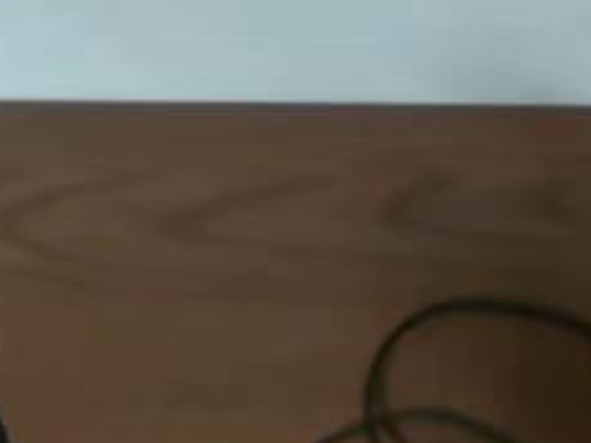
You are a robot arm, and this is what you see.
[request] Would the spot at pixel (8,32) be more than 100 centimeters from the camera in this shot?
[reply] No.
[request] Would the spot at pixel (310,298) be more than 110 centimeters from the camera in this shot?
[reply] No.
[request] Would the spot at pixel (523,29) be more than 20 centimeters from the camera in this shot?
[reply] Yes.
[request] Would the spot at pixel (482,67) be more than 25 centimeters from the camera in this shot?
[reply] Yes.
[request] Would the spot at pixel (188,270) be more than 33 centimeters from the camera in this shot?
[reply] Yes.
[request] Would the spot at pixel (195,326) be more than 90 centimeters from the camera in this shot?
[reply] No.
